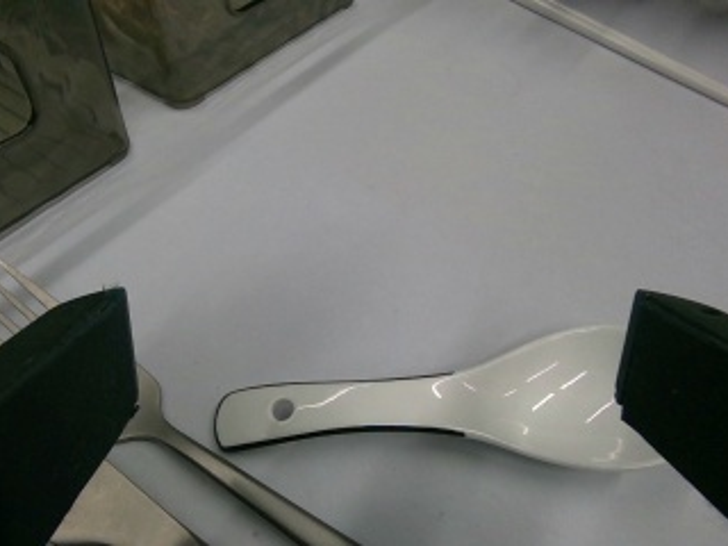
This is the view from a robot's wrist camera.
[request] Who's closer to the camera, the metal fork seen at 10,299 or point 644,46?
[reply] the metal fork seen at 10,299
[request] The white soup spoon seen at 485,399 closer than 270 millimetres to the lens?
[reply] yes
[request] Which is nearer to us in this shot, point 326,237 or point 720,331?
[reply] point 720,331
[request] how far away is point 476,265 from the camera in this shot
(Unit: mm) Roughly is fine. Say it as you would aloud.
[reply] one hundred eighty-nine millimetres
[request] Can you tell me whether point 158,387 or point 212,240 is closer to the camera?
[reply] point 158,387
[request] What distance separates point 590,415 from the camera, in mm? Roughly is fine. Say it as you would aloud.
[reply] one hundred forty-four millimetres
